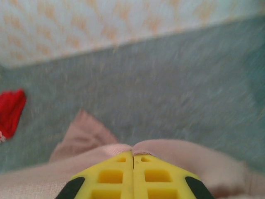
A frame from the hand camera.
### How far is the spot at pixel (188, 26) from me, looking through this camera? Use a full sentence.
The spot at pixel (188, 26) is at a depth of 46.5 cm.

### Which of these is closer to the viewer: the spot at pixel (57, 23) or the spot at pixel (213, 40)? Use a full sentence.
Between the spot at pixel (213, 40) and the spot at pixel (57, 23), the nearer to the camera turns out to be the spot at pixel (213, 40).

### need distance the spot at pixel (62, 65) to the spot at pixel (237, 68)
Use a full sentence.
In the real scene, the spot at pixel (62, 65) and the spot at pixel (237, 68) are separated by 54.4 cm, point to point.

